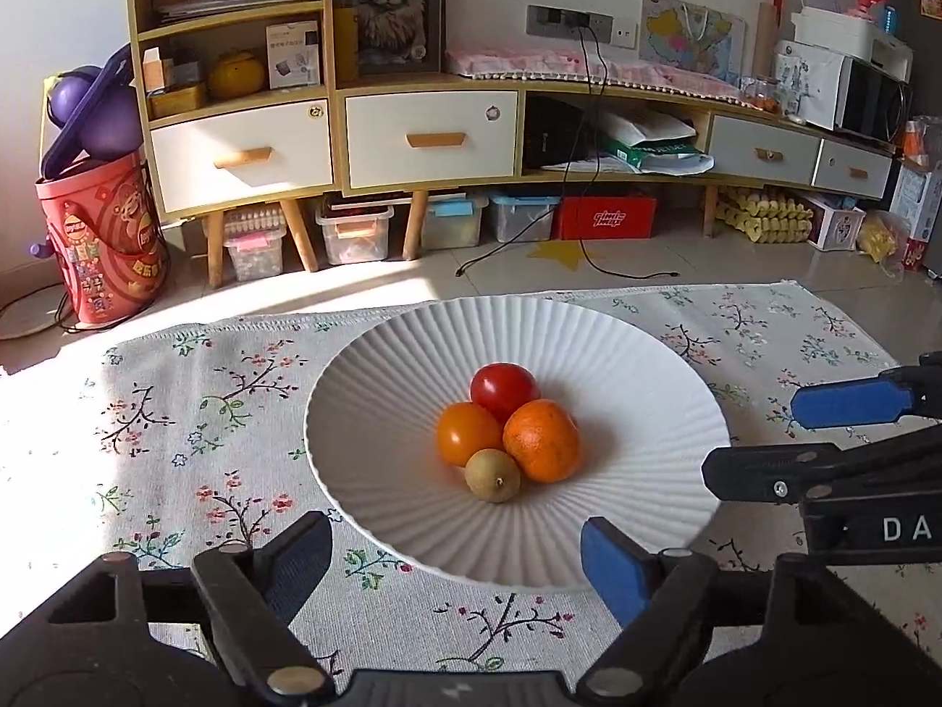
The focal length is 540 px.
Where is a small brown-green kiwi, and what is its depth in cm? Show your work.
Pixel: (491, 471)
Opposite edges: (472, 455), (513, 496)
Apparent span = sqrt((513 - 472)^2 + (496 - 455)^2) = 58 px
True span ≈ 2.6 cm
Depth = focal length * true span / apparent span = 540 * 2.6 / 58 = 24.2 cm
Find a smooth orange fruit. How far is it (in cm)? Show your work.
Pixel: (543, 439)
Opposite edges: (517, 409), (571, 474)
Apparent span = sqrt((571 - 517)^2 + (474 - 409)^2) = 85 px
True span ≈ 4.0 cm
Depth = focal length * true span / apparent span = 540 * 4.0 / 85 = 25.4 cm
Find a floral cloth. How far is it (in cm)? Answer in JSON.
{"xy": [165, 448], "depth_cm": 27.8}
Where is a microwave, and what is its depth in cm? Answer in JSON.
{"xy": [836, 92], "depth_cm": 108.9}
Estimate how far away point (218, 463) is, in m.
0.275
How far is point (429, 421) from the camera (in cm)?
28.6
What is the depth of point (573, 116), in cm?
109.9
